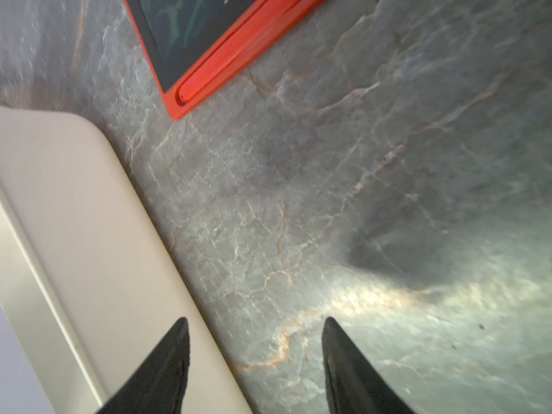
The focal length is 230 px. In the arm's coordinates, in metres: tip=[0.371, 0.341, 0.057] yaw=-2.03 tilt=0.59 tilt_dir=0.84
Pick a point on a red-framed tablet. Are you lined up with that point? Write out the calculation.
Red-framed tablet: pixel (224, 46)
Spot straight below the gripper: (296, 278)
Error right in the image ≈ -0.042 m
Error up in the image ≈ 0.110 m
Image right, in the arm's axes = (cos(yaw), sin(yaw)) = (cos(-2.03), sin(-2.03)) = (-0.443, -0.896)
Image up, in the arm's axes = (-sin(yaw), cos(yaw)) = (0.896, -0.443)
Move = error right × image right + error up × image up = -0.042 × (-0.443, -0.896) + 0.110 × (0.896, -0.443) = (0.117, -0.011) m
Goal = tip + move = (0.371, 0.341) + (0.117, -0.011) = (0.488, 0.330) m
Distance to move = √(0.117² + (-0.011)²) = 0.118 m
Lined up (within 0.02 m)? 0.118 ≥ 0.02, so no
